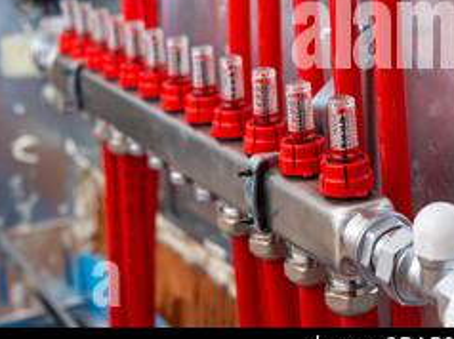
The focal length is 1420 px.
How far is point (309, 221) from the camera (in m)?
0.82
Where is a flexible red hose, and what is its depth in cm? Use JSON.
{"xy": [390, 96], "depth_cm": 82.4}
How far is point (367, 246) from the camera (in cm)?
77.7
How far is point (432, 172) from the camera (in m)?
0.90
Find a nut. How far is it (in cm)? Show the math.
Location: (350, 296)
Opposite edges: (325, 292), (376, 299)
Span in the image = √((376 - 325)² + (299 - 292)²) = 51 px
Physical span ≈ 3.0 cm
Depth = focal length × physical span / span in the image = 1420 × 3.0 / 51 = 83.5 cm
